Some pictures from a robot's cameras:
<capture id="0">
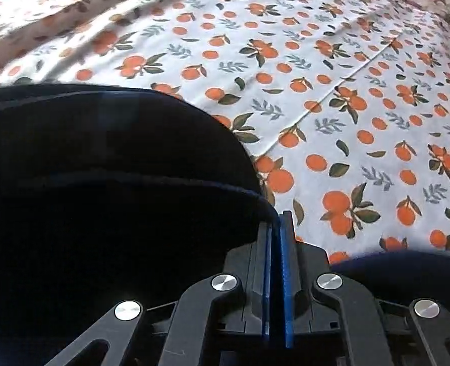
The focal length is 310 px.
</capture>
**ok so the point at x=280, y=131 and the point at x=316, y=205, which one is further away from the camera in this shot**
The point at x=280, y=131 is farther.

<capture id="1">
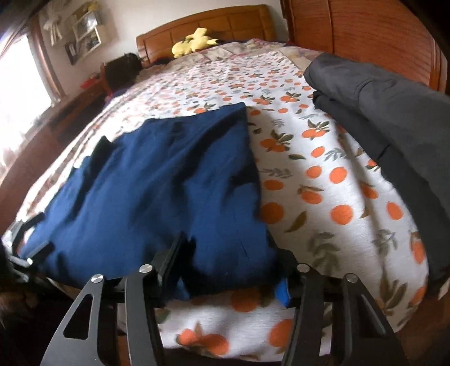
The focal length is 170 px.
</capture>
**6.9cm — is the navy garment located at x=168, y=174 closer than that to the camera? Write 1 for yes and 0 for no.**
0

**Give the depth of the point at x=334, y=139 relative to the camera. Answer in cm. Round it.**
That's 17cm.

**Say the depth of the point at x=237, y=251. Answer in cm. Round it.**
I'd say 10cm.

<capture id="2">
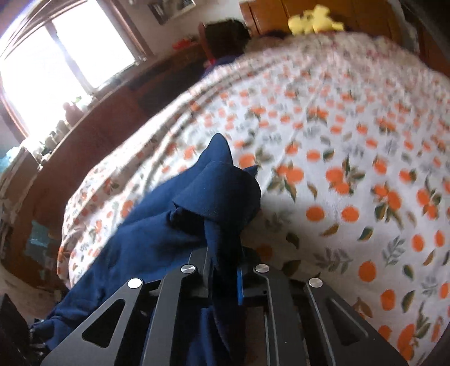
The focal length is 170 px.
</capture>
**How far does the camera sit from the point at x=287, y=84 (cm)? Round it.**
It's roughly 38cm from the lens.

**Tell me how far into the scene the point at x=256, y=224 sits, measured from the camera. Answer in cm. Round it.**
I'd estimate 19cm.

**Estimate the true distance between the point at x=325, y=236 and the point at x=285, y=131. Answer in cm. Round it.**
Estimated: 19cm.

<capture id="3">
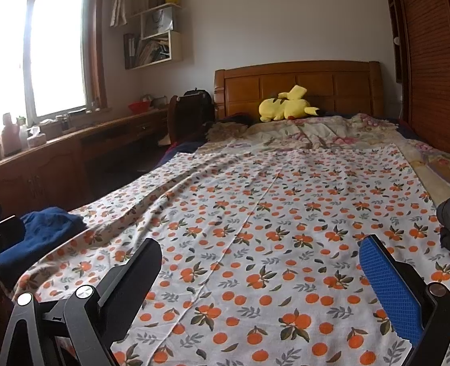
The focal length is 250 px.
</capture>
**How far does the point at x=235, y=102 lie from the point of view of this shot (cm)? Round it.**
Maybe 206cm.

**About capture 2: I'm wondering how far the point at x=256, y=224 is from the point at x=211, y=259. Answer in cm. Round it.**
Estimated: 11cm.

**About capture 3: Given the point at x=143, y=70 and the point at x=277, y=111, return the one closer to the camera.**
The point at x=277, y=111 is closer.

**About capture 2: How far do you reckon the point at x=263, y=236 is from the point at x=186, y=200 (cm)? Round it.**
roughly 11cm

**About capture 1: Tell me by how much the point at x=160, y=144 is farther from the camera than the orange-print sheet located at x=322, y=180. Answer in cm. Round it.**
Looks like 8cm.

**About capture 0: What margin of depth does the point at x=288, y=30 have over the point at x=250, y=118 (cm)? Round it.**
By about 11cm.

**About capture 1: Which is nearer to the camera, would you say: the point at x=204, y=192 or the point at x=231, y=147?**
That's the point at x=204, y=192.

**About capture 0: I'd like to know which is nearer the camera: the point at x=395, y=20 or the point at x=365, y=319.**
The point at x=365, y=319.

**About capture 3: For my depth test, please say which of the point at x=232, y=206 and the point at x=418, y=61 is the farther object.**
That's the point at x=418, y=61.

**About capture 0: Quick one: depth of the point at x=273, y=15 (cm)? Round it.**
45cm or so.

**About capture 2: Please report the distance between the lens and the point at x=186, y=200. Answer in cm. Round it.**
The point at x=186, y=200 sits about 10cm away.

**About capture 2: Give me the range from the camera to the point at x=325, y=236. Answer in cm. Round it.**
14cm or so.

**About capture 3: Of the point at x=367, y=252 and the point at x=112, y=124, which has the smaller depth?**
It looks like the point at x=367, y=252 is nearer.

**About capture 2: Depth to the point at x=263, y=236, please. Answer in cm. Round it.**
Roughly 17cm.

